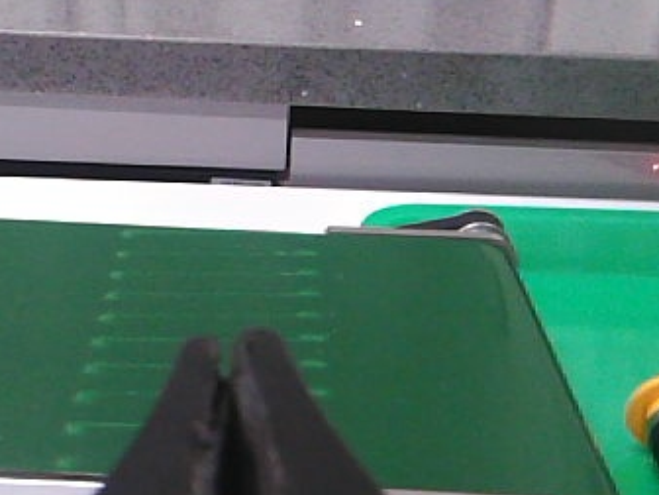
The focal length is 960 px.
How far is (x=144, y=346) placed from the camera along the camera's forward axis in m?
0.333

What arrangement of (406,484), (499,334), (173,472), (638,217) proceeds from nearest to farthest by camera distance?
(173,472) → (406,484) → (499,334) → (638,217)

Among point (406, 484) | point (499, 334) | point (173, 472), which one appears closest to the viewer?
point (173, 472)

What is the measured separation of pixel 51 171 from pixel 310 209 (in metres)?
0.170

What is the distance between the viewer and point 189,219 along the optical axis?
55.8 centimetres

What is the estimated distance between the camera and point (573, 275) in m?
0.523

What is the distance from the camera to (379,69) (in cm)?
57.0

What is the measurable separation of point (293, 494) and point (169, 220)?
1.581ft

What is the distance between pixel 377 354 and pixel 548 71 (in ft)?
0.975

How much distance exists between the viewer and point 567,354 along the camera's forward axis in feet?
1.556

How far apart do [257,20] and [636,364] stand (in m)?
0.303

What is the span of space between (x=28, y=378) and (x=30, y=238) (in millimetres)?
91

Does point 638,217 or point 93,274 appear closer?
point 93,274

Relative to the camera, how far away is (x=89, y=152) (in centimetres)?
59.3

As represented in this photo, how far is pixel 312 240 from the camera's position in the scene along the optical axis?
15.86 inches

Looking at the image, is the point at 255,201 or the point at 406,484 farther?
the point at 255,201

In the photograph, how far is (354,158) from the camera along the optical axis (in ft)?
2.008

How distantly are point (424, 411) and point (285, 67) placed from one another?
30.4 centimetres

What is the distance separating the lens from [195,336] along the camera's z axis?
34.0 cm

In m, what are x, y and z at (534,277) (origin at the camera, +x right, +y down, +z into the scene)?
(0.106, 0.015, 0.520)

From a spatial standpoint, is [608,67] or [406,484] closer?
[406,484]

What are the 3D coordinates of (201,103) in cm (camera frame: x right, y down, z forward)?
(-7.9, -8.8, 58.0)

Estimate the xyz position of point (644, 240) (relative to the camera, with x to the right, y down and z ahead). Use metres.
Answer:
(0.162, -0.005, 0.520)
